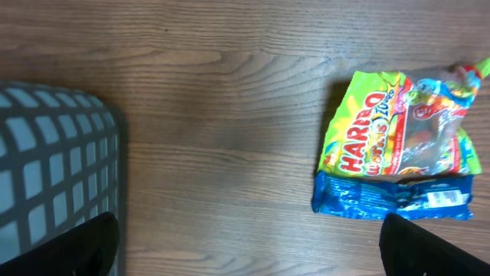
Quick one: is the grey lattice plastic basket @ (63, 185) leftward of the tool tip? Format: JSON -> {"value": true}
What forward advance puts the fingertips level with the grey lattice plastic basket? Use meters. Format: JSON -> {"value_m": 0.095}
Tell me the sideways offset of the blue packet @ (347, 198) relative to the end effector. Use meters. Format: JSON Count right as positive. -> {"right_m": 0.123}
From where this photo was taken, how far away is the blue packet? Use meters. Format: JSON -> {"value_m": 0.297}
